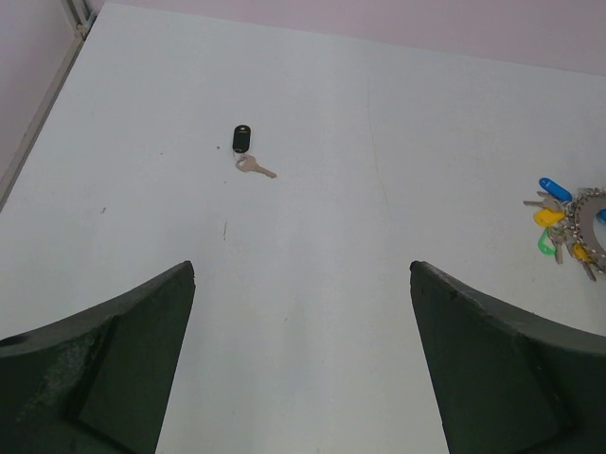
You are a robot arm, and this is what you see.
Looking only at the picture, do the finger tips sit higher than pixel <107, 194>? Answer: No.
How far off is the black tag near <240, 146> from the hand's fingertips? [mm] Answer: 367 mm.
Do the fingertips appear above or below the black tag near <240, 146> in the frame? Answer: Below.
